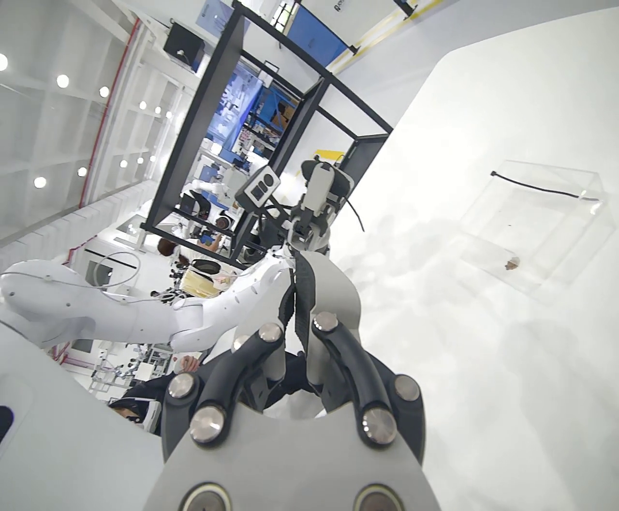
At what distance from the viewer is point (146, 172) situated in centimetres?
478.1

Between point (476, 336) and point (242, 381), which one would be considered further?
point (476, 336)

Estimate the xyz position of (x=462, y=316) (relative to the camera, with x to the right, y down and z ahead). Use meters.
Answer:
(0.191, 0.079, 0.268)

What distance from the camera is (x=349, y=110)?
2.559 m

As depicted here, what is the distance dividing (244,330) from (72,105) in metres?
4.335

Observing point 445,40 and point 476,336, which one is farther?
point 445,40

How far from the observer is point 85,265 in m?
3.922

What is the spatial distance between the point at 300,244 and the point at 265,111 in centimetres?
383.8

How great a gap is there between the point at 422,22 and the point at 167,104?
4.557 metres

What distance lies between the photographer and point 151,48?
3274 millimetres

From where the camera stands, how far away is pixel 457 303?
10.97 inches

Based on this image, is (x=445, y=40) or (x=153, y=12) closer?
(x=445, y=40)

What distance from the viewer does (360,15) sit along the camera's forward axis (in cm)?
276.4

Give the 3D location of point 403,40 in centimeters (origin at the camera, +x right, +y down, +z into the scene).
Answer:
(107.7, -219.7, 229.0)

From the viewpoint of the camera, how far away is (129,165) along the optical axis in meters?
4.365

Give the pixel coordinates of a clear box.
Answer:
(522, 231)

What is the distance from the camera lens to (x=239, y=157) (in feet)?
12.876

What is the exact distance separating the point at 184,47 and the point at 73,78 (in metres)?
1.433
